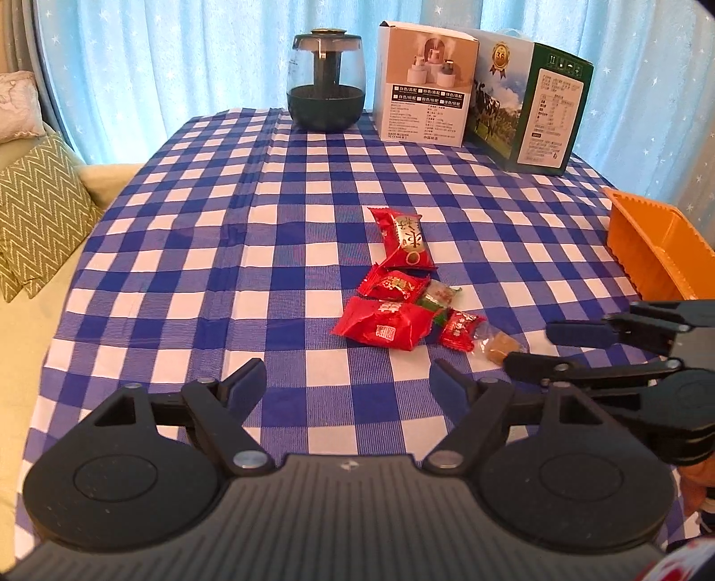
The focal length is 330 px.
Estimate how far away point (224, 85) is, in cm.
72.4
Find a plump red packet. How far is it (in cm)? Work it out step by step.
Location: (396, 325)
Edge pixels: (341, 317), (429, 329)
Apparent size = √((429 − 341)² + (329 − 317)²) = 89 px
True size ≈ 6.1 cm
Depth = focal length × true size ÷ apparent size = 330 × 6.1 ÷ 89 = 22.6 cm
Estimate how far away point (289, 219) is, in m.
0.315
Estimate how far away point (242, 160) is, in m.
0.406
